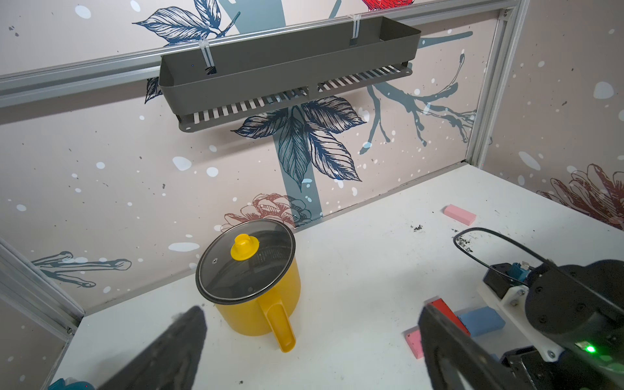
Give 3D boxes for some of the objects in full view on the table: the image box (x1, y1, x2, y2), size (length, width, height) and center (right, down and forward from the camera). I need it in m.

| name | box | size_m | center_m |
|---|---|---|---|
| yellow pot | [196, 219, 301, 352] | [0.169, 0.164, 0.155] | [-0.101, 0.140, 0.401] |

